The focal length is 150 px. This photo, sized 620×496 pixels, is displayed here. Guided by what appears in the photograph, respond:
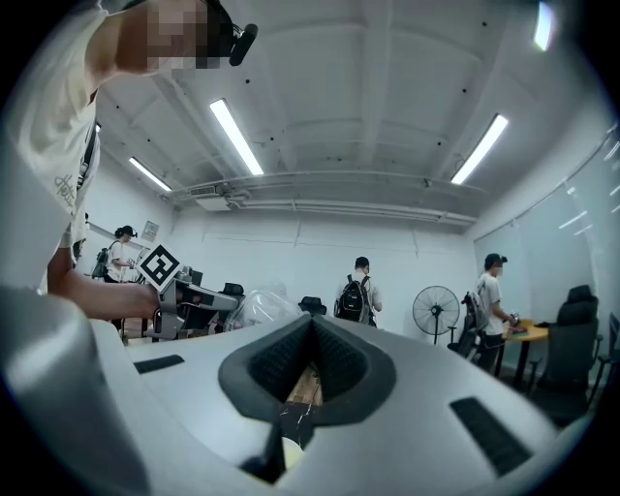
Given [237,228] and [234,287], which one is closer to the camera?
[234,287]

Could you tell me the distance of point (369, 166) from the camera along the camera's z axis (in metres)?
2.684

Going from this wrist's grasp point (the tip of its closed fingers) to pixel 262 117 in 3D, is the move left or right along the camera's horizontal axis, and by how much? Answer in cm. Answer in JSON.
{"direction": "left", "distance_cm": 80.9}

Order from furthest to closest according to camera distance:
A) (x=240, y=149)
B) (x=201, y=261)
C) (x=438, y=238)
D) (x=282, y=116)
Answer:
(x=201, y=261) → (x=438, y=238) → (x=282, y=116) → (x=240, y=149)

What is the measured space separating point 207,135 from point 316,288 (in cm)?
341.0

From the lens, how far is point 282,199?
2708mm

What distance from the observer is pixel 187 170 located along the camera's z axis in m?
2.781

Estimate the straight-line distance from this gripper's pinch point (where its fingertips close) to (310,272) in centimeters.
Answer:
263.6

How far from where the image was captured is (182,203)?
381.9 cm

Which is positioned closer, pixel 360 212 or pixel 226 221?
pixel 360 212

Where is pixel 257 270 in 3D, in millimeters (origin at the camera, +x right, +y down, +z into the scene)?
(-1111, 497, 2872)

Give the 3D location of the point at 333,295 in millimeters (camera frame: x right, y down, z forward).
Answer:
(390, 876, 2504)

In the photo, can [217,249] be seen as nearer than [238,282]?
No

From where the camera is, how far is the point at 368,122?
1842mm

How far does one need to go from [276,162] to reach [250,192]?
0.984m

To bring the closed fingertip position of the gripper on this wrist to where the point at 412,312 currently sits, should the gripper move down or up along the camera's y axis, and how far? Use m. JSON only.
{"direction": "down", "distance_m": 1.124}

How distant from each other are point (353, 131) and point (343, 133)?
16.9 centimetres

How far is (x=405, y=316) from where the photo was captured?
7.191 feet

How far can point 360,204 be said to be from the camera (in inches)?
93.33

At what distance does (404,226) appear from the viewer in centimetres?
275.2

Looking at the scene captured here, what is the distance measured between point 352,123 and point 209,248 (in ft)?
13.255

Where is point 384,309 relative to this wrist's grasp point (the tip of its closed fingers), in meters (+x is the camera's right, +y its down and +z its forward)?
(1.271, 1.049, 2.191)

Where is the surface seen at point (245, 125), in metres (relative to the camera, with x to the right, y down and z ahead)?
(-1.154, -2.118, 2.006)

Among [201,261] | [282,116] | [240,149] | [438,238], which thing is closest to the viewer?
[240,149]

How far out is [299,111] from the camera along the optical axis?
183.2cm

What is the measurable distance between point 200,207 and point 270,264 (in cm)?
319.4

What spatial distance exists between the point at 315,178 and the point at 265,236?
160.0 cm
